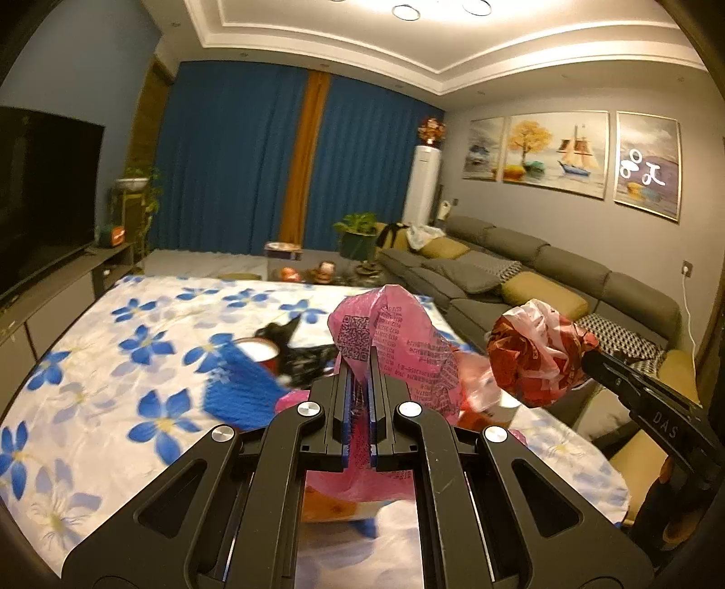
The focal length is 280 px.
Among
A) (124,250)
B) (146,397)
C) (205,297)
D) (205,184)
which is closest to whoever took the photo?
(146,397)

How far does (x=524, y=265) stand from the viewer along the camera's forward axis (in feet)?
6.55

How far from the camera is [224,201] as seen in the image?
9.240 feet

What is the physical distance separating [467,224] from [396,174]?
1.24 m

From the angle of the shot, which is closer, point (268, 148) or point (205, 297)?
point (205, 297)

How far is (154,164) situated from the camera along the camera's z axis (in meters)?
2.33

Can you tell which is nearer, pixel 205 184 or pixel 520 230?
pixel 520 230

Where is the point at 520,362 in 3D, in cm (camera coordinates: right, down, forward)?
(11.6, 5.3, 17.0)

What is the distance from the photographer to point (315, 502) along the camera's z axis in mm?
151

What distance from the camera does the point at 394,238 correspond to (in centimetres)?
291.4

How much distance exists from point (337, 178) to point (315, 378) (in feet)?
10.47

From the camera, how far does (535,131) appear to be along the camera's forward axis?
6.348 ft

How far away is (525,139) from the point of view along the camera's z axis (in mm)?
2073

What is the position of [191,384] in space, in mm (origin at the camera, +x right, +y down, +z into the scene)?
(-215, 123, 290)

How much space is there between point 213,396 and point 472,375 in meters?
0.24

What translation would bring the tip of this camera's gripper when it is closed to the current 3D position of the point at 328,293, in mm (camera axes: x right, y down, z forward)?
(-78, -22, 549)

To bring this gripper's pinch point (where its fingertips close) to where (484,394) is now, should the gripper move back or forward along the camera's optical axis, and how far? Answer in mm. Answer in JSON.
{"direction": "forward", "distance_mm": 104}

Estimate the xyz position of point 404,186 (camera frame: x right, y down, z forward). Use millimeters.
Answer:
(599, -1363, 3478)

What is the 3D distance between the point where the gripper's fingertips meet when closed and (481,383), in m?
0.18

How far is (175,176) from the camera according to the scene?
2.49 metres

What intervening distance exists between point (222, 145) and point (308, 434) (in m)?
3.40

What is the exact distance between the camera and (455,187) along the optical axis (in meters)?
3.18

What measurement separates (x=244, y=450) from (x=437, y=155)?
3.66 meters

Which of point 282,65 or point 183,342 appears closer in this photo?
point 183,342

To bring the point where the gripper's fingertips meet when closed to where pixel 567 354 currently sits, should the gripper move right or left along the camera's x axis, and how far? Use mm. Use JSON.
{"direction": "right", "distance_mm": 153}

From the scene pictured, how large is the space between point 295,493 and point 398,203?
3716 millimetres

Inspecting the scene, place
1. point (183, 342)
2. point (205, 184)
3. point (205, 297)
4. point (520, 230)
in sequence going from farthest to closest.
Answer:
point (205, 184) → point (520, 230) → point (205, 297) → point (183, 342)
